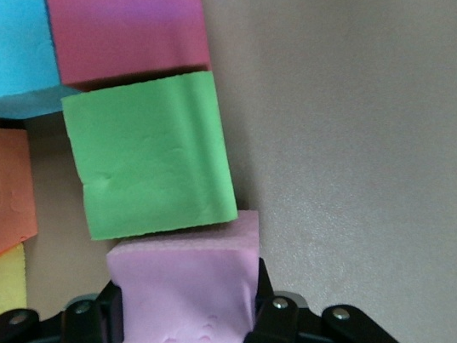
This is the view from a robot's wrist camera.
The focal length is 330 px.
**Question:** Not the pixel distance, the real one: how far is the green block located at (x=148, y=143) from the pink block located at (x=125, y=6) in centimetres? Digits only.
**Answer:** 5.4

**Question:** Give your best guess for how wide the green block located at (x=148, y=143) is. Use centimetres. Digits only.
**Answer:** 5.9

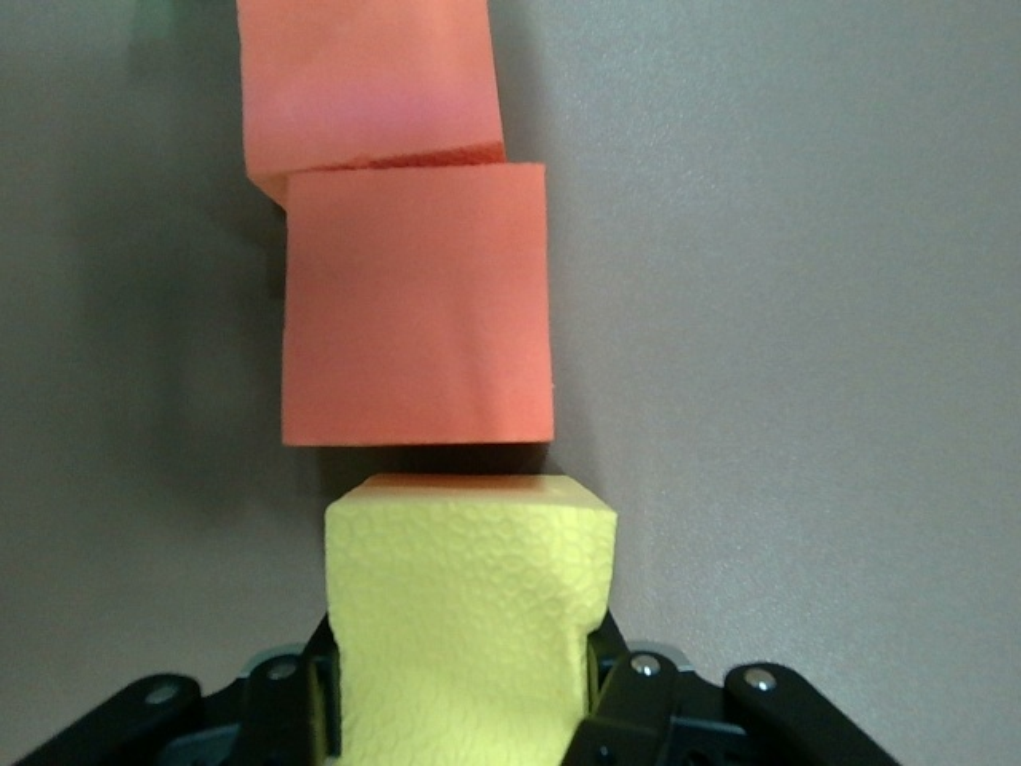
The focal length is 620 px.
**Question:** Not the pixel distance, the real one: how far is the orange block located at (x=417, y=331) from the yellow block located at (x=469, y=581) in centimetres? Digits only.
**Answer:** 5.3

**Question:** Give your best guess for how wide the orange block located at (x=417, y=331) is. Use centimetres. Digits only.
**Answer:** 5.7

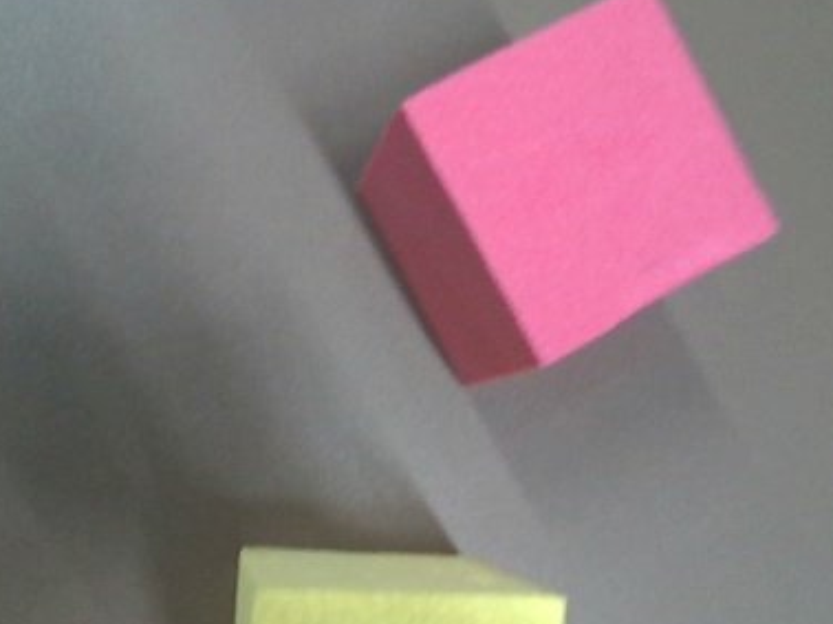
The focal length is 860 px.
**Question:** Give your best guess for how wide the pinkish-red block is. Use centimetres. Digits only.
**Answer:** 7.8

